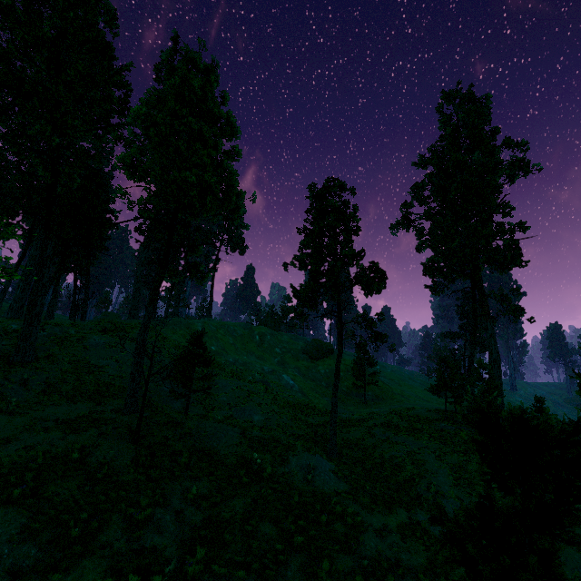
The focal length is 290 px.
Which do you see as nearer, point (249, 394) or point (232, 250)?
point (249, 394)

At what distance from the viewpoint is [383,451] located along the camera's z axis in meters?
23.2

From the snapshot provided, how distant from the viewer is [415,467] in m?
20.5

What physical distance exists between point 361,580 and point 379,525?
11.5 ft

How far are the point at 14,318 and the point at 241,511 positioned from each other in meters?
35.8

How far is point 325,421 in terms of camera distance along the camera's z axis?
32.5 meters

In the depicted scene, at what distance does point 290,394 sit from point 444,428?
1797 cm

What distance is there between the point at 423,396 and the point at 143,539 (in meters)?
51.0

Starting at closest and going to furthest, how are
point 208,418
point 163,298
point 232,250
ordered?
point 208,418, point 232,250, point 163,298

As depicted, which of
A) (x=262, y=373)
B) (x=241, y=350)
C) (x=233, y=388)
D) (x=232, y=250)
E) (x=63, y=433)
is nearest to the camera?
(x=63, y=433)

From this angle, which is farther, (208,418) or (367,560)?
(208,418)

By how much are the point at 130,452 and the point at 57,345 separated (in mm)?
17731

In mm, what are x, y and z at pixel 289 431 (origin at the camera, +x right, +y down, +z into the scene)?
(-125, 12999, 26750)

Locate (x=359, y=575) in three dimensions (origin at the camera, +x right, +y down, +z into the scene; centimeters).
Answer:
(216, 896, 915)

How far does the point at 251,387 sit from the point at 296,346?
2294 cm

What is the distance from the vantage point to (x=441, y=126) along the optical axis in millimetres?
42062

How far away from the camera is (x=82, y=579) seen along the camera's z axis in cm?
683

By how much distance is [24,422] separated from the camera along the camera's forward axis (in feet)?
42.7

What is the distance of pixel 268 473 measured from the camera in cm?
1287

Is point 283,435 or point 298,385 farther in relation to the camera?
point 298,385

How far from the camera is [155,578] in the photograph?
7113 millimetres

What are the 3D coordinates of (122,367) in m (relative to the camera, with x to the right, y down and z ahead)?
(-13.75, 6.26, 23.72)

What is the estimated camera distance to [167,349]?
30.4m
